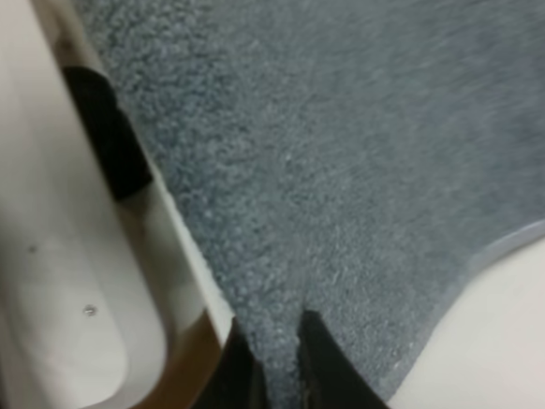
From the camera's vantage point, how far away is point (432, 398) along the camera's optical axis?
0.919 feet

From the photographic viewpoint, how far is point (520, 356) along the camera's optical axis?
0.271 meters

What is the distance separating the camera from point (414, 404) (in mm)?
282

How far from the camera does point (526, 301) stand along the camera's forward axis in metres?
0.266

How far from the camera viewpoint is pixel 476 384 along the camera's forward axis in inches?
10.88

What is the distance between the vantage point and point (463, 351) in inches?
10.77

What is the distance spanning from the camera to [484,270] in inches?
10.28

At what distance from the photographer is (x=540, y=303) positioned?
0.870 feet

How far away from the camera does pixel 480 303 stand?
0.879 feet

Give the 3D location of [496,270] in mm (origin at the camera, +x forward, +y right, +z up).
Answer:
(264, 102, -30)
